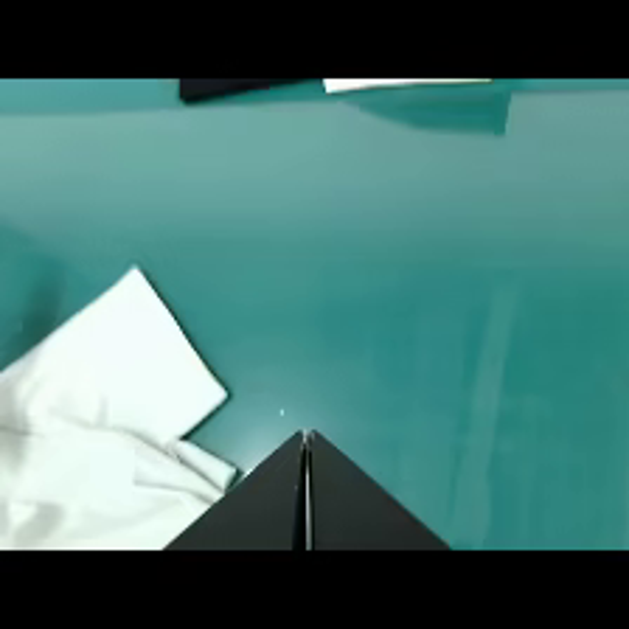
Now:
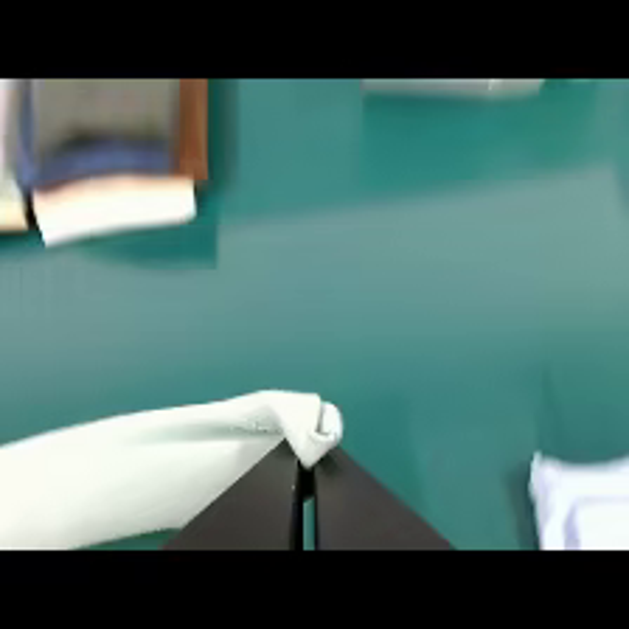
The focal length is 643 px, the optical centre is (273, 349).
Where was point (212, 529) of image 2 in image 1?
on the gripper
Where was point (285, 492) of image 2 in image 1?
on the gripper
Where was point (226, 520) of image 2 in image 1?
on the gripper
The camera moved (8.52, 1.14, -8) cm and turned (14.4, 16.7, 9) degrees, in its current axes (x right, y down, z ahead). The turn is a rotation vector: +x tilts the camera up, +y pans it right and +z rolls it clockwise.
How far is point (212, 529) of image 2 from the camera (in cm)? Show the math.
Match in image 1: it moves with the camera, so can't triangulate
Depth ≈ 11.1 cm
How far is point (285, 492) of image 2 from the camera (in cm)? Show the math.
Match in image 1: it moves with the camera, so can't triangulate
Depth ≈ 12.8 cm
